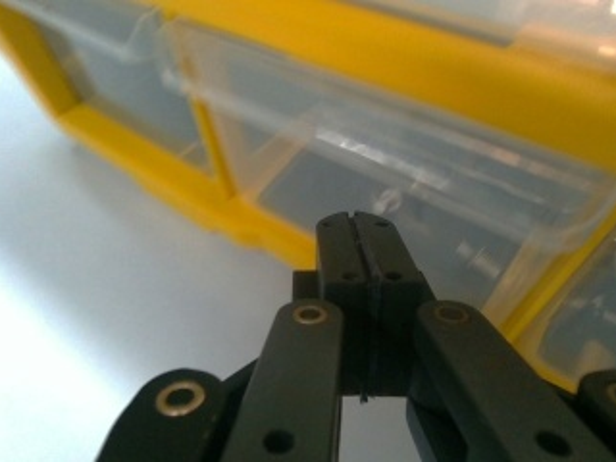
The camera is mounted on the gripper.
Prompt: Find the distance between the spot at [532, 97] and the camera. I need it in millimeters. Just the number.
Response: 70

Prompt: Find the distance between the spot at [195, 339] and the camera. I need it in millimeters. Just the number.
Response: 173

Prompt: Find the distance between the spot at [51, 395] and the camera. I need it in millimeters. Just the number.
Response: 165

